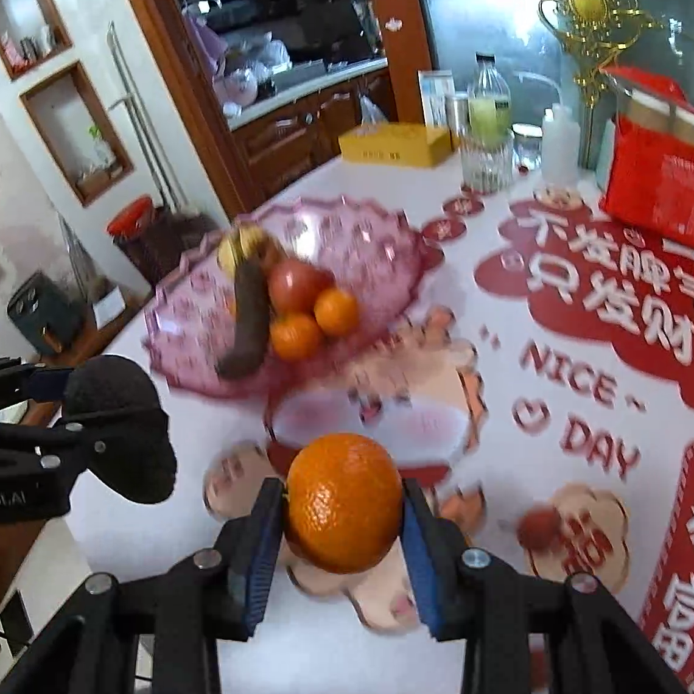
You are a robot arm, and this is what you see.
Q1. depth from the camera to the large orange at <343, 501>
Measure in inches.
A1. 4.0in.

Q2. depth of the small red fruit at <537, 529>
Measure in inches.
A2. 7.8in.

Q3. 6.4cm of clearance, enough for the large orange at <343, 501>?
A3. Yes.

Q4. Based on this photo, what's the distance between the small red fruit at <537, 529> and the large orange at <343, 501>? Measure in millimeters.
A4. 166mm.

